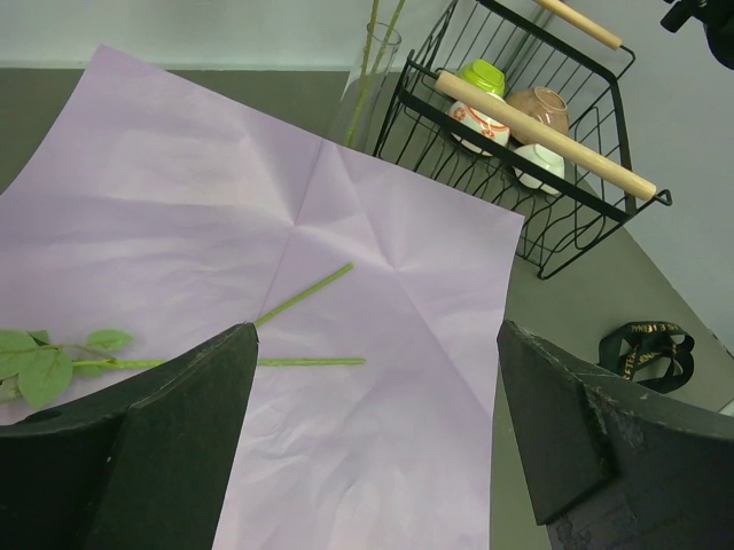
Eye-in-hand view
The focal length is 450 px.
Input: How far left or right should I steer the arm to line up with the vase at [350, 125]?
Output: left by 29 mm
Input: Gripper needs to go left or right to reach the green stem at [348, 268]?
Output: left
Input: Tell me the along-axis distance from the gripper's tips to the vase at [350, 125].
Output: ~353 mm
